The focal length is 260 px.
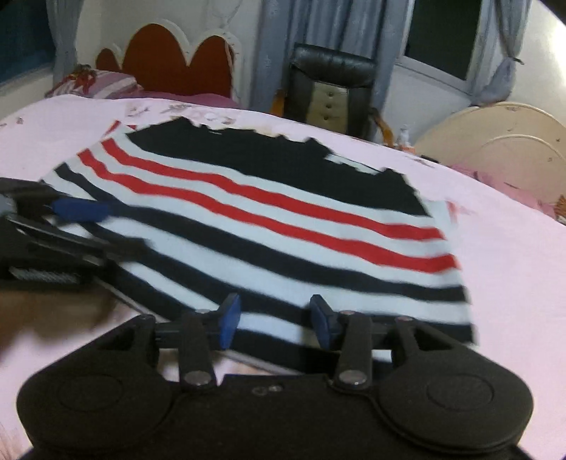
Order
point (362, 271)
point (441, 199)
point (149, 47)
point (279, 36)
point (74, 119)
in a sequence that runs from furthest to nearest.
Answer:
point (149, 47), point (279, 36), point (74, 119), point (441, 199), point (362, 271)

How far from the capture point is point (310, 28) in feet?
3.54

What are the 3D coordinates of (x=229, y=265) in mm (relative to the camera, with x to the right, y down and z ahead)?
(-33, 16, 177)

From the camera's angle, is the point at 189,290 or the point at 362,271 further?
the point at 362,271

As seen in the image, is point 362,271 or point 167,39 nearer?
point 362,271

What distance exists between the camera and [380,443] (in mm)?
39

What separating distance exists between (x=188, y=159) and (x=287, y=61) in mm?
1378

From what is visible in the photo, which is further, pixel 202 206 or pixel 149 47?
pixel 149 47

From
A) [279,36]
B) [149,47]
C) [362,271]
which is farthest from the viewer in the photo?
[149,47]

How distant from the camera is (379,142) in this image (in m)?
1.42

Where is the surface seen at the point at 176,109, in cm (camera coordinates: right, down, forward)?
(-19.4, -25.6, 43.3)

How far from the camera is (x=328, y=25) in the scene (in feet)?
3.52

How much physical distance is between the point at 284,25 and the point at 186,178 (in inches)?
57.23

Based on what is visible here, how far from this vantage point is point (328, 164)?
1.036 feet

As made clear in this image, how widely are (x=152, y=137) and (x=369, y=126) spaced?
128.0cm

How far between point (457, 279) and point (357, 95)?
1296 mm

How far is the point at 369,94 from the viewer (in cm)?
116.7

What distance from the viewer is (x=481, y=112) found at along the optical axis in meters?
1.10

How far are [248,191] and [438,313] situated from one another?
19.3cm

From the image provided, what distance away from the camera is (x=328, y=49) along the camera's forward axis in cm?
108.5

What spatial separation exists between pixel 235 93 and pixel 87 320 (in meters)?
1.72

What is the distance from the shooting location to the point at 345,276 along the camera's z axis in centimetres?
18.5

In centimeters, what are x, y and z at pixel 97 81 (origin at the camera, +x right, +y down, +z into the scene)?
(-113.8, -101.6, 113.3)
